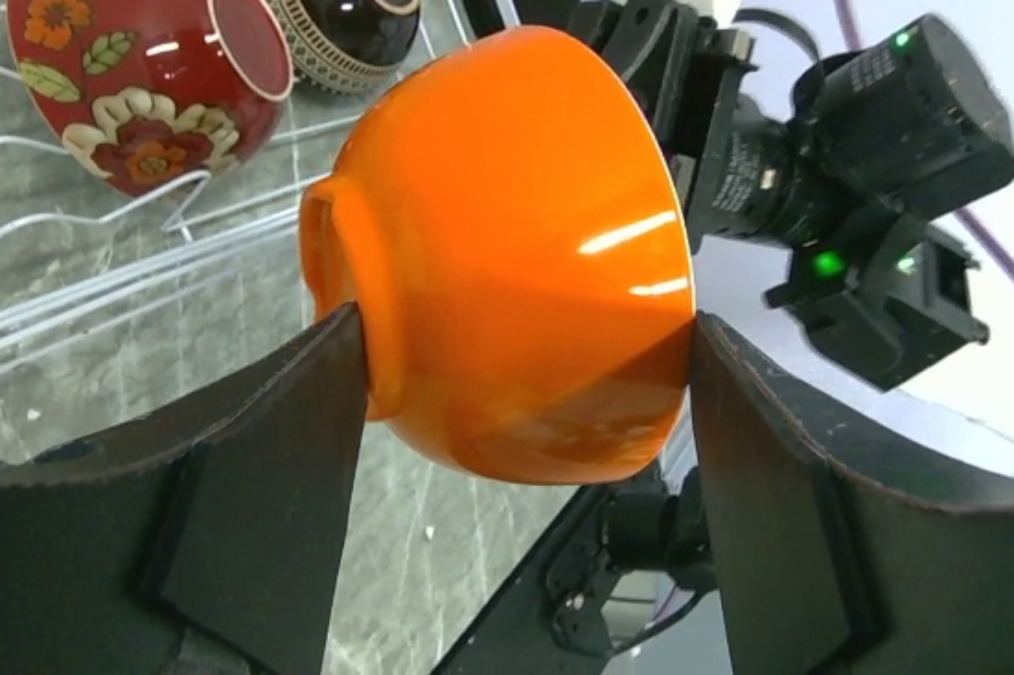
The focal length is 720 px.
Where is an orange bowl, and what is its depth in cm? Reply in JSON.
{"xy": [495, 216], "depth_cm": 13.0}
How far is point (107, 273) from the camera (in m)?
0.345
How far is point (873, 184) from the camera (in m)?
0.282
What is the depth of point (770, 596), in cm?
8.8
